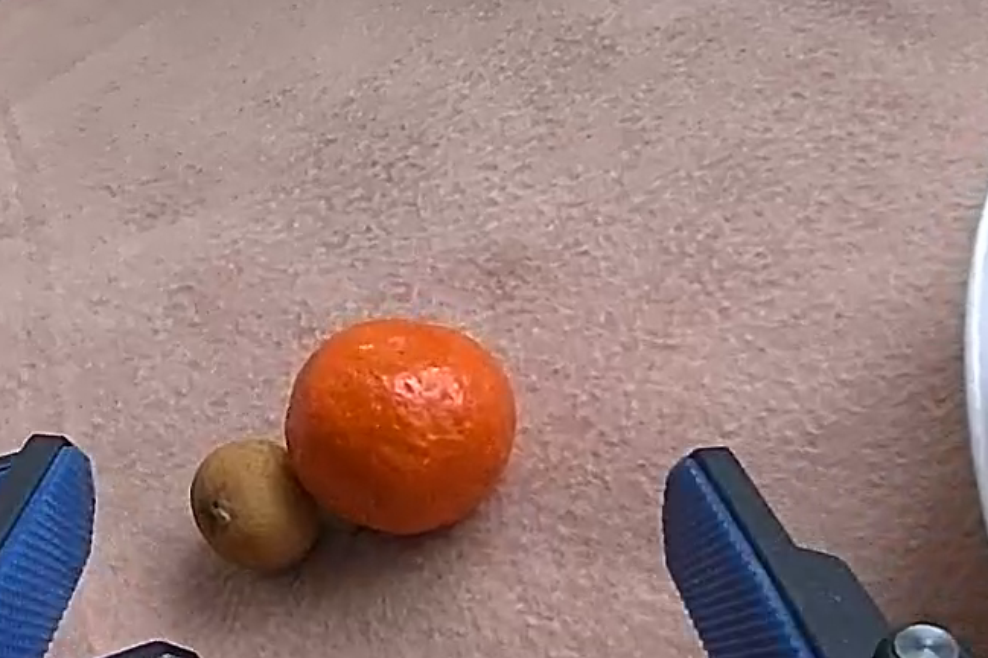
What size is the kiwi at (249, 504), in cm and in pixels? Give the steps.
Actual size ≈ 2.7 cm
Edges: (218, 446), (285, 571)
Size in the image = √((285 - 218)² + (571 - 446)²) = 142 px
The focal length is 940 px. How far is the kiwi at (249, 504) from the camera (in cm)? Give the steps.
Depth = focal length · actual size / size in the image = 940 · 2.7 / 142 = 17.9 cm
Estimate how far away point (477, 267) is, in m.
0.203
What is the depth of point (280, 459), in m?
0.172
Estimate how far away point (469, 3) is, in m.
0.265
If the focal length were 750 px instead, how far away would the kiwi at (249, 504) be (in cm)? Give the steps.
Depth = focal length · actual size / size in the image = 750 · 2.7 / 142 = 14.3 cm
